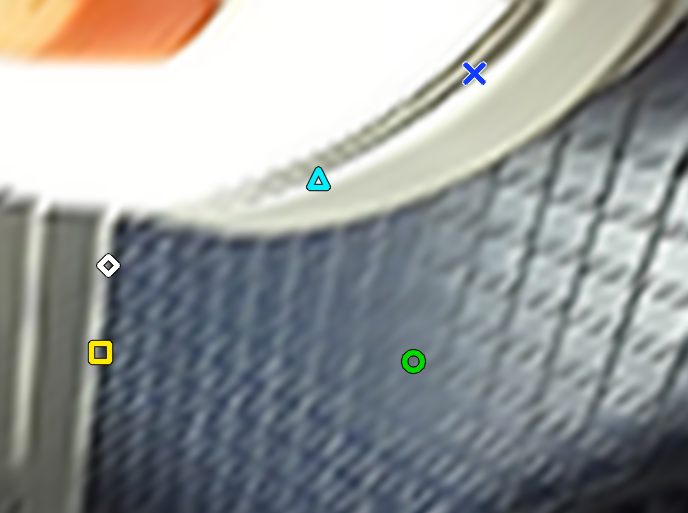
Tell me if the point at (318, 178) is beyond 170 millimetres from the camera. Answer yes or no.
yes
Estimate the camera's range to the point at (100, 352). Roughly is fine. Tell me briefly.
1136 millimetres.
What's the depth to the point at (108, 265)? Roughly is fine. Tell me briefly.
The point at (108, 265) sits about 1097 millimetres away.
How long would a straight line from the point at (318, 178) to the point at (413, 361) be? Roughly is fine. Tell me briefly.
That's roughly 527 millimetres.
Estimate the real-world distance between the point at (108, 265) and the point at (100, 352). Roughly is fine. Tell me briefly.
138 millimetres
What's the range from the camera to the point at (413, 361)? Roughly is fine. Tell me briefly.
About 809 millimetres from the camera.
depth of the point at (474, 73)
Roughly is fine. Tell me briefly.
That's 263 millimetres.
